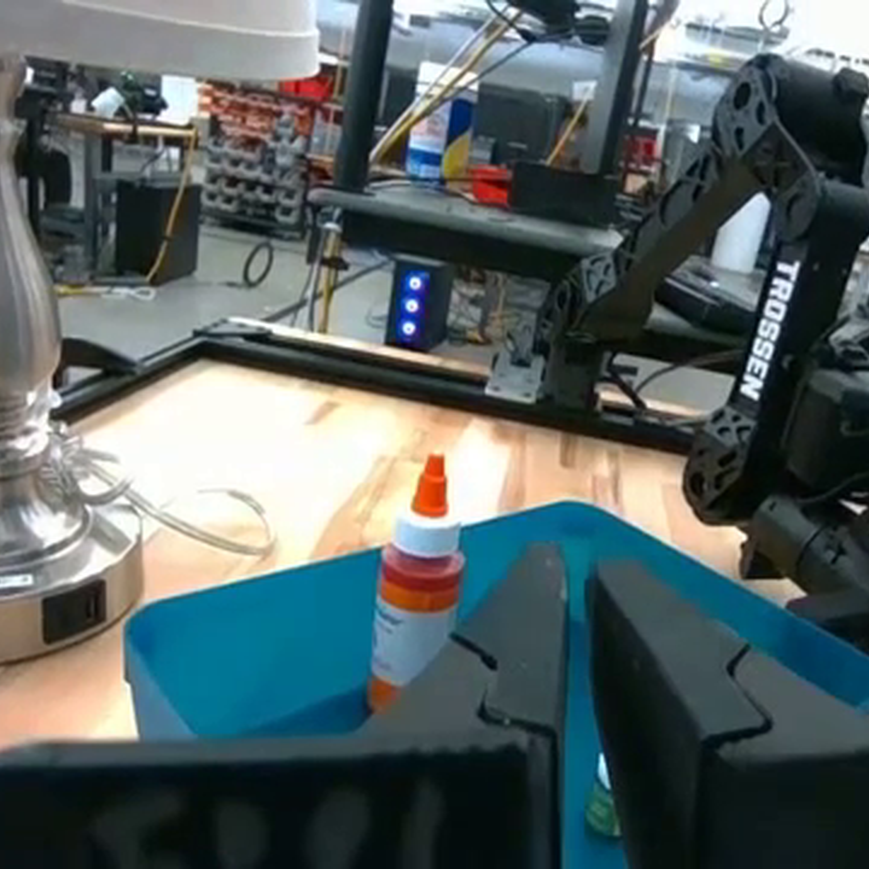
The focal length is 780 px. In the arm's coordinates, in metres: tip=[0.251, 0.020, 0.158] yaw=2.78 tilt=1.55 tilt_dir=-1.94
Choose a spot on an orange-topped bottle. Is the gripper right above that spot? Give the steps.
Orange-topped bottle: pixel (418, 563)
Spot straight below the gripper: below the image
Error right in the image ≈ -0.030 m
Error up in the image ≈ 0.190 m
Image right, in the arm's axes = (cos(yaw), sin(yaw)) = (cos(2.78), sin(2.78)) = (-0.935, 0.354)
Image up, in the arm's axes = (-sin(yaw), cos(yaw)) = (-0.354, -0.935)
Move = error right × image right + error up × image up = -0.030 × (-0.935, 0.354) + 0.190 × (-0.354, -0.935) = (-0.039, -0.188) m
Target = tip + move = (0.251, 0.020) + (-0.039, -0.188) = (0.212, -0.168) m
Distance to move = √((-0.039)² + (-0.188)²) = 0.192 m
Lined up (within 0.02 m)? 0.192 ≥ 0.02, so no
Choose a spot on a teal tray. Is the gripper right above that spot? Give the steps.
Teal tray: pixel (247, 650)
Spot straight below the gripper: below the image
Error right in the image ≈ -0.092 m
Error up in the image ≈ 0.170 m
Image right, in the arm's axes = (cos(yaw), sin(yaw)) = (cos(2.78), sin(2.78)) = (-0.935, 0.354)
Image up, in the arm's axes = (-sin(yaw), cos(yaw)) = (-0.354, -0.935)
Move = error right × image right + error up × image up = -0.092 × (-0.935, 0.354) + 0.170 × (-0.354, -0.935) = (0.026, -0.192) m
Target = tip + move = (0.251, 0.020) + (0.026, -0.192) = (0.277, -0.172) m
Distance to move = √(0.026² + (-0.192)²) = 0.194 m
Lined up (within 0.02 m)? 0.194 ≥ 0.02, so no
